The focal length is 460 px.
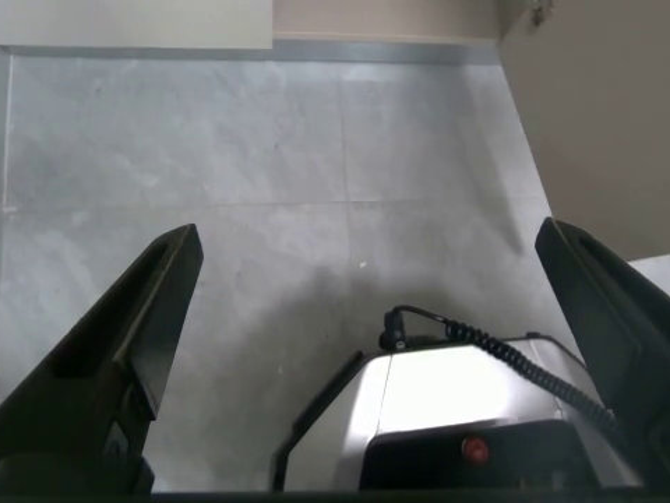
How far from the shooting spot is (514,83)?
72.8 cm

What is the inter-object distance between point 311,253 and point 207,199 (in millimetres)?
197

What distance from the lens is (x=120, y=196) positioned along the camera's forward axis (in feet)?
2.43

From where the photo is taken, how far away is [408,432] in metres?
0.52

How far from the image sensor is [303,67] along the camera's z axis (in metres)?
0.81

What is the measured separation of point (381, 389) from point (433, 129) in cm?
51.0

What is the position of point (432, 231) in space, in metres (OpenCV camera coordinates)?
(0.170, -0.035, 0.800)

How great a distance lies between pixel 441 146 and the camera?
832 mm

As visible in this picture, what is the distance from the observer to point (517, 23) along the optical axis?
0.69 metres

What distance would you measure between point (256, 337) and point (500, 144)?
562mm

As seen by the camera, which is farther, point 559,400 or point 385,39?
point 385,39

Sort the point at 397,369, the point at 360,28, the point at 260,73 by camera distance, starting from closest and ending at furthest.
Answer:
1. the point at 397,369
2. the point at 360,28
3. the point at 260,73

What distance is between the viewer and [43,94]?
739 mm

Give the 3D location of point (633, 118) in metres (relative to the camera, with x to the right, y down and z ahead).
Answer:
(0.348, -0.155, 0.525)

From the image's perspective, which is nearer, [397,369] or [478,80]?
[397,369]

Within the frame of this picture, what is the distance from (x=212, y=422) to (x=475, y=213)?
56.6 centimetres

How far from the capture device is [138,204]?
2.441ft

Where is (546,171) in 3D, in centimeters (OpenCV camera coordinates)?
(32.3, -12.2, 69.3)

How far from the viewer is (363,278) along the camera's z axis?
77.3 cm

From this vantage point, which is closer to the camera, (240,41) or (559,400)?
(559,400)

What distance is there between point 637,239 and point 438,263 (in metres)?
0.31

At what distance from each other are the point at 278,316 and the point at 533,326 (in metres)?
0.44

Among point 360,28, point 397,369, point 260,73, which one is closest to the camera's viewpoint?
point 397,369
